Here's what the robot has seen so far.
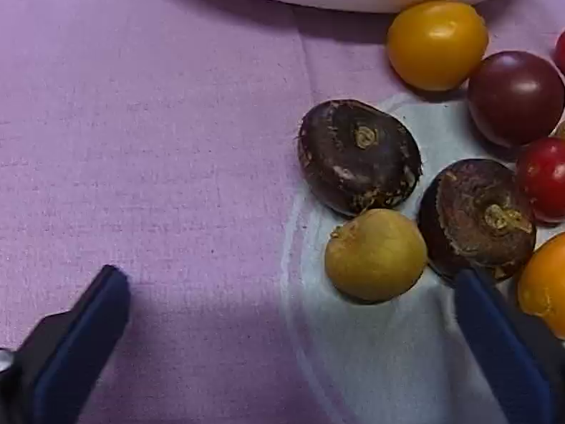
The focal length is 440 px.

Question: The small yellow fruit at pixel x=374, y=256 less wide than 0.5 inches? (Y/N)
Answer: N.

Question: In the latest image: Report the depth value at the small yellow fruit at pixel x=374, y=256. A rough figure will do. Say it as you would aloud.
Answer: Five inches.

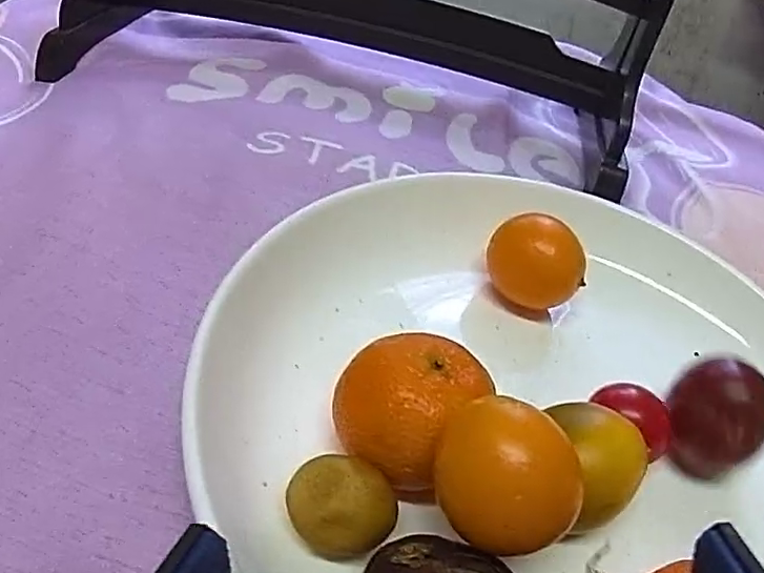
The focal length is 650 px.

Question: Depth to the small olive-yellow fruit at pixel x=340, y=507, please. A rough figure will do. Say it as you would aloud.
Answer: Six inches.

